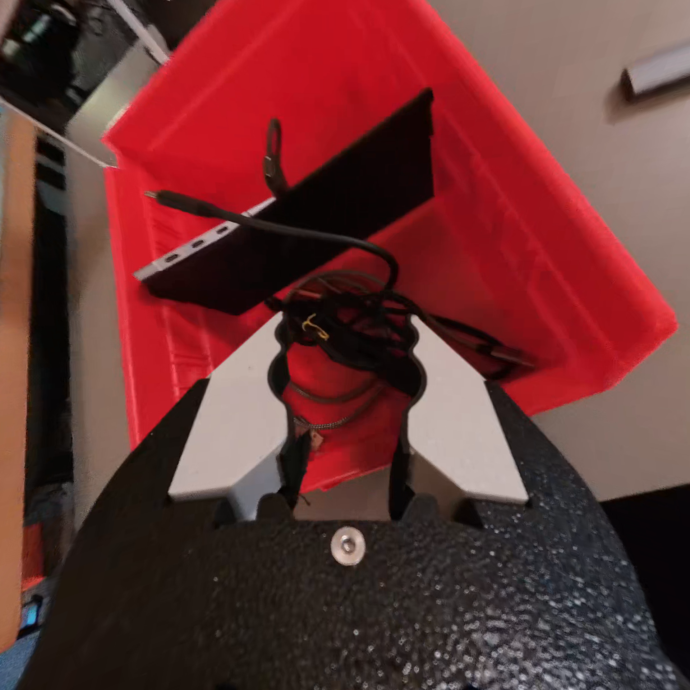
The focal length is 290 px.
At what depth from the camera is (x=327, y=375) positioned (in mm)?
222

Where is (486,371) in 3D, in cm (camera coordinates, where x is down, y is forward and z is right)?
(1.6, 17.3, 8.5)

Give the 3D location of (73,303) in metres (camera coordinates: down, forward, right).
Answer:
(-0.060, 0.416, -0.390)

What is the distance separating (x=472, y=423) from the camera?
0.08 meters

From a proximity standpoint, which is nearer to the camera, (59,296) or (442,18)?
(442,18)

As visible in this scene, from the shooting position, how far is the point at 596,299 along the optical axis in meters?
0.09

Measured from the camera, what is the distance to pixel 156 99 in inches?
8.36

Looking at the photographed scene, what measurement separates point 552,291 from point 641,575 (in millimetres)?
147

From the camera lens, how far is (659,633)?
13.5cm

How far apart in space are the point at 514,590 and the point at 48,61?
2746 millimetres

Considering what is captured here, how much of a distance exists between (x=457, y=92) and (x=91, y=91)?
2763mm

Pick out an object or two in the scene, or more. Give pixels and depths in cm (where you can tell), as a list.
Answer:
- wide dark hub [297, 223]
- red bin [486, 187]: 12.7 cm

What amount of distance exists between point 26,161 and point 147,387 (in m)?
0.57

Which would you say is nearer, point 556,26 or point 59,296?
point 556,26

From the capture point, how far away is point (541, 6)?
202 millimetres

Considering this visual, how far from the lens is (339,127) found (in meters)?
0.25

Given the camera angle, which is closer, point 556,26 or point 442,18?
point 556,26

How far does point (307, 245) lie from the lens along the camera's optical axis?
198mm
